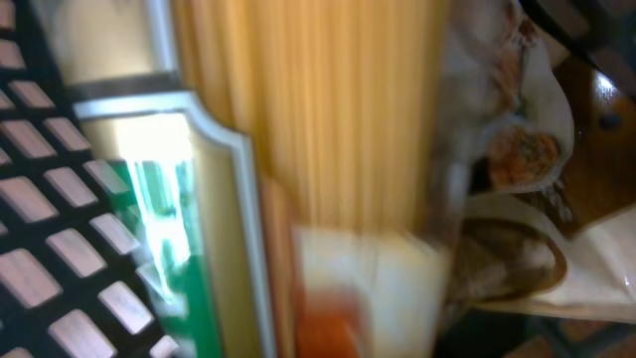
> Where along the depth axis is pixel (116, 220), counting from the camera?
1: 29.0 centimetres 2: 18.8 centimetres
2
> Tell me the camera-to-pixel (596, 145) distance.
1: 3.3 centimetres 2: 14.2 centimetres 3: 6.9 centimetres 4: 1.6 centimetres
2
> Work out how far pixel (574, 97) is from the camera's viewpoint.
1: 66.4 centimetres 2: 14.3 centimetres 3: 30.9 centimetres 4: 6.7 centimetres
2
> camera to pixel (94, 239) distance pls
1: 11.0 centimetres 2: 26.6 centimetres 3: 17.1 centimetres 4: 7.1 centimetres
3
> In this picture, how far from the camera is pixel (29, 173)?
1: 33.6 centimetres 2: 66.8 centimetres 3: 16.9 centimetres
3
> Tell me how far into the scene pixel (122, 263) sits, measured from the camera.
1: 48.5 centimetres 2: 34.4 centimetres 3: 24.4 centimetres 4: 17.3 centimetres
4
